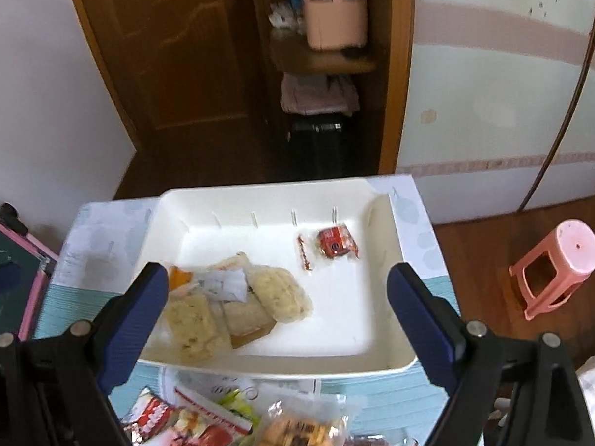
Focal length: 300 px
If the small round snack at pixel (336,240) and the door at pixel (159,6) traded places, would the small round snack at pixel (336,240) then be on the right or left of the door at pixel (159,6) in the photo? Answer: left
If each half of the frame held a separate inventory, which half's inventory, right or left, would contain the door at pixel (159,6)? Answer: left
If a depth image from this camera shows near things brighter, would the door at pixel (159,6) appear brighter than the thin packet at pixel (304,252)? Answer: no
